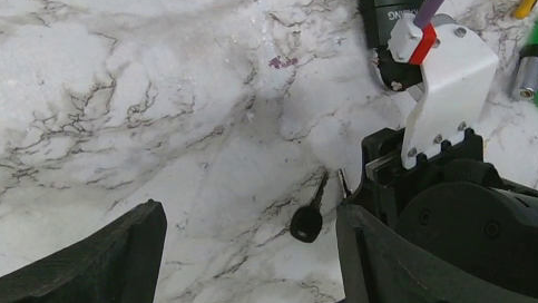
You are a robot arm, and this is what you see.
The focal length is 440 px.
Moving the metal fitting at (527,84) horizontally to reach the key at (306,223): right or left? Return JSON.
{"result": "left"}
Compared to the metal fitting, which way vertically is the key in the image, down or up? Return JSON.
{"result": "down"}
